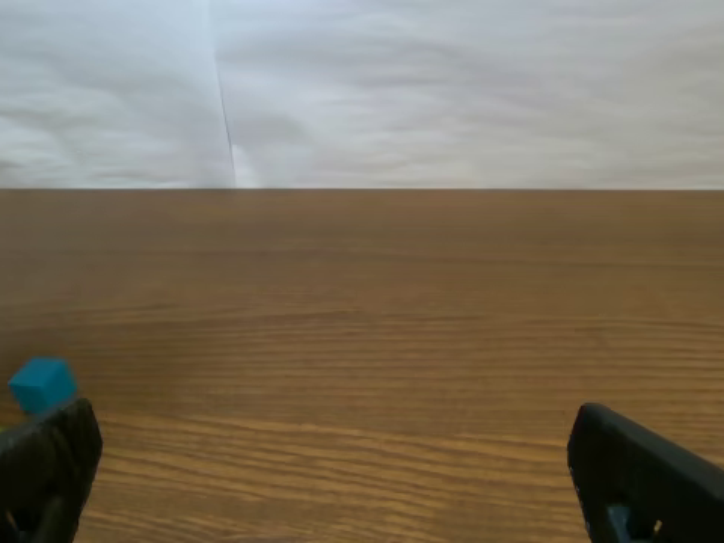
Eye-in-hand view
The wooden table @ (424,332) lies at a distance from the surface at (715,41) of about 42.9 cm.
The camera is separated from the wooden table @ (424,332) by 39.6 cm.
The surface at (557,106) is farther from the camera than the surface at (617,420) by 47.5 cm.
